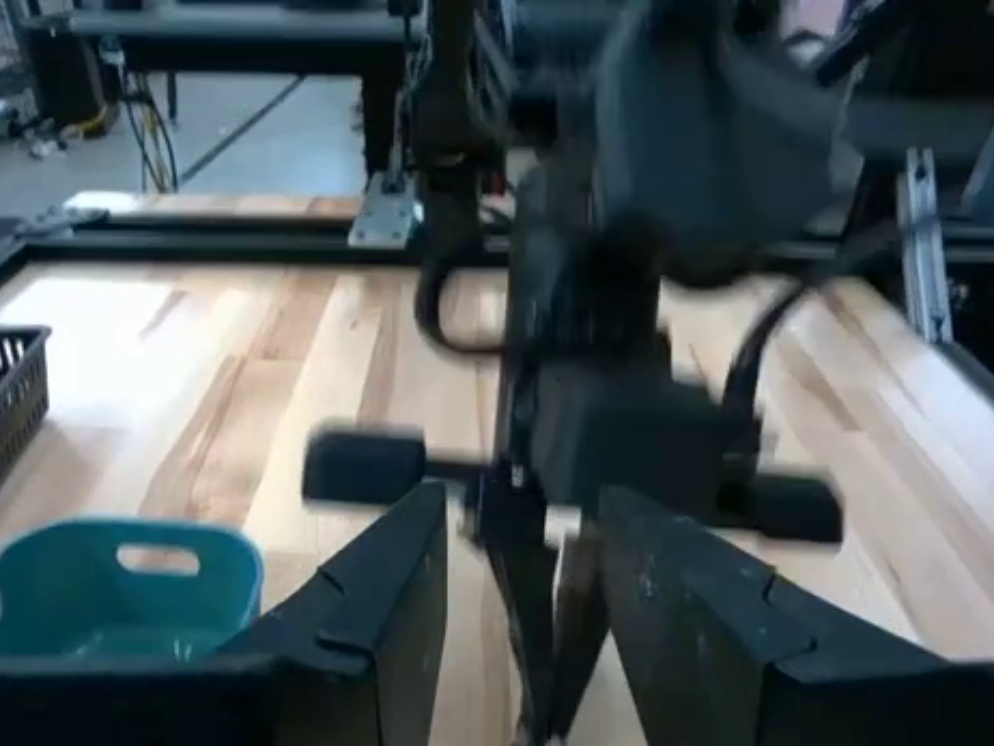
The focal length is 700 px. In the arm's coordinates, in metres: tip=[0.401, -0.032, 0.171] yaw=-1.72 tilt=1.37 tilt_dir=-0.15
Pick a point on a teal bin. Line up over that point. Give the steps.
Teal bin: at (84, 609)
Spot straight below the gripper: below the picture
Gap right in the picture ≈ -0.159 m
Gap up in the picture ≈ 0.109 m
Picture right, in the arm's axes = (cos(yaw), sin(yaw)) = (cos(-1.72), sin(-1.72)) = (-0.149, -0.989)
Picture up, in the arm's axes = (-sin(yaw), cos(yaw)) = (0.989, -0.149)
Move = gap right * picture right + gap up * picture up = -0.159 * (-0.149, -0.989) + 0.109 * (0.989, -0.149) = (0.131, 0.141) m
Goal = tip + move = (0.401, -0.032) + (0.131, 0.141) = (0.532, 0.109) m
Length of the move = sqrt(0.131^2 + 0.141^2) = 0.192 m
Lined up already (within 0.02 m)? 0.192 >= 0.02, so no
